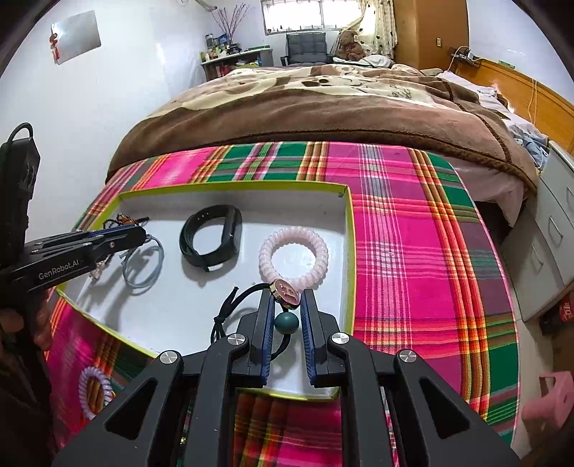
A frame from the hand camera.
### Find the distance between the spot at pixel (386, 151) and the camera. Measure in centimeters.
25.9 centimeters

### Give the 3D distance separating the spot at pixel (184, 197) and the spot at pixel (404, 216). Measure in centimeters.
21.8 centimeters

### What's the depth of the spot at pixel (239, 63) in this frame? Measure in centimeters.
186.6 centimeters

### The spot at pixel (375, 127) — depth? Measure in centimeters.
49.8 centimeters

